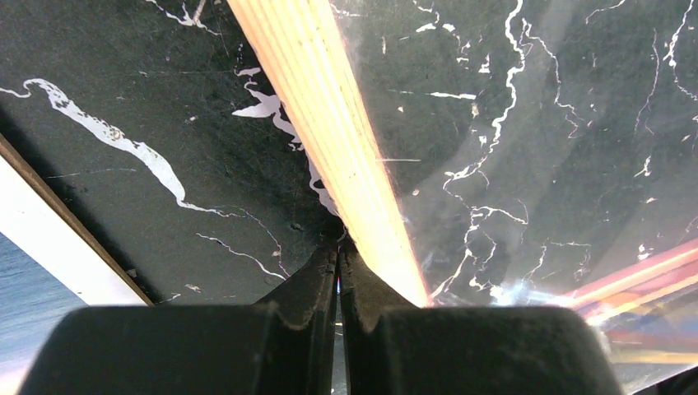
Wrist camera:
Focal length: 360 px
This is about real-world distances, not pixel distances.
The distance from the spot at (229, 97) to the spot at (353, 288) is 61 mm.
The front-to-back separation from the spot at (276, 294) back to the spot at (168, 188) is 25 mm.
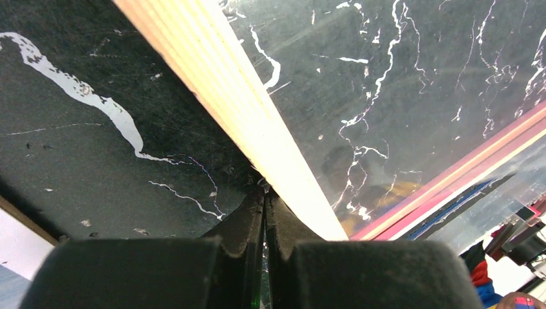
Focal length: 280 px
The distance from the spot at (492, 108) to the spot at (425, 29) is 140 mm.
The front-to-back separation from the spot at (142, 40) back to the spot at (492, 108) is 139 mm.
